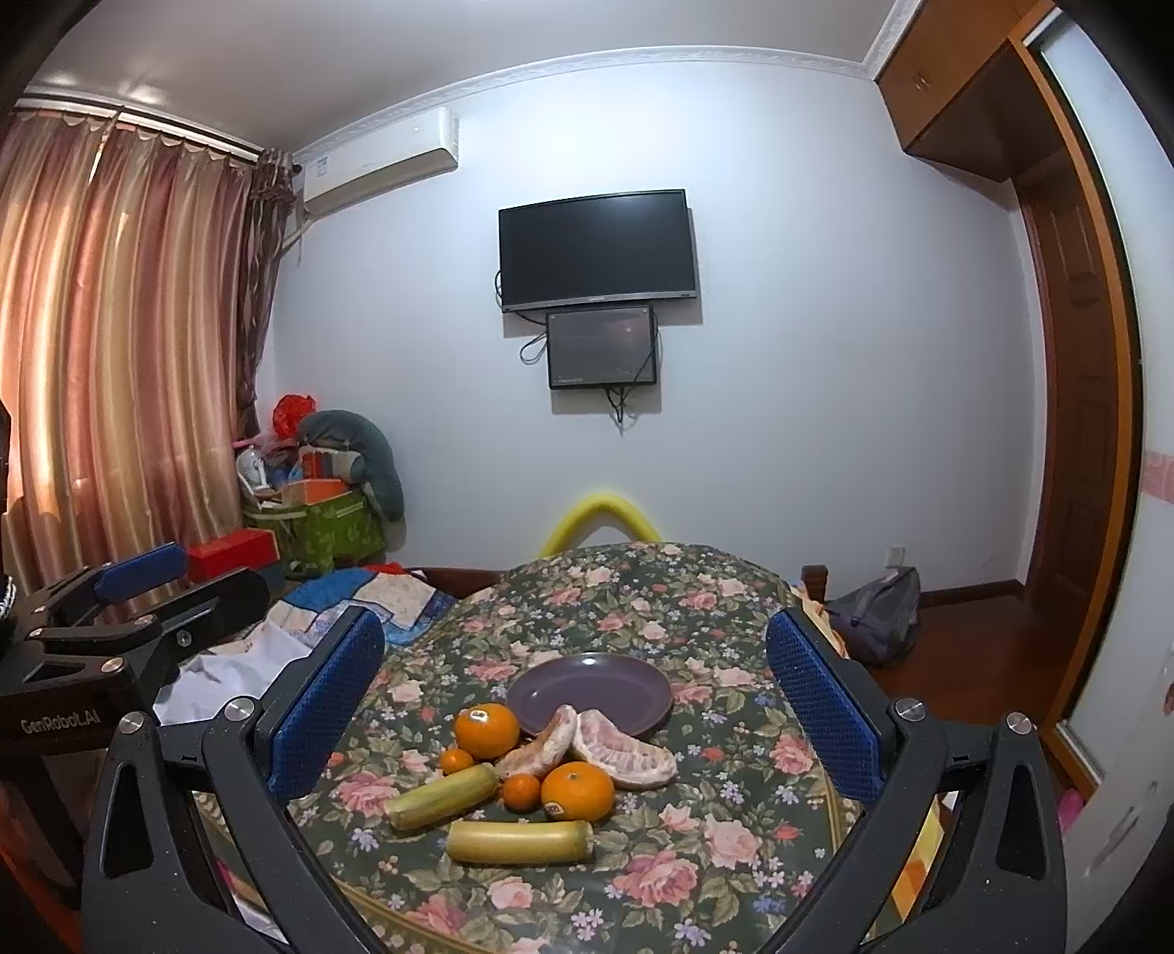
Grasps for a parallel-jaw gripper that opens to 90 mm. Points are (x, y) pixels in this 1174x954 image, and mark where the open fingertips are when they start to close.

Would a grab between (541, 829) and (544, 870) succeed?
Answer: Yes

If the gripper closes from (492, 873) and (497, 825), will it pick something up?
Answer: Yes

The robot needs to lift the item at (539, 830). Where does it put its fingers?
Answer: [[509, 819], [547, 881]]

